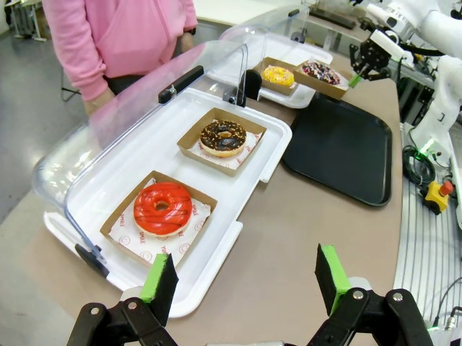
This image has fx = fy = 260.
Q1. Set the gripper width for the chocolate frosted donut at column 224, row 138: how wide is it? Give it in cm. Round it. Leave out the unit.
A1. 9

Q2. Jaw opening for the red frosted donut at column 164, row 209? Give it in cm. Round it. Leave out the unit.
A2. 9

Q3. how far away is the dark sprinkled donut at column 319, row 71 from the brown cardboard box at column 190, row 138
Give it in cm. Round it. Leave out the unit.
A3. 34

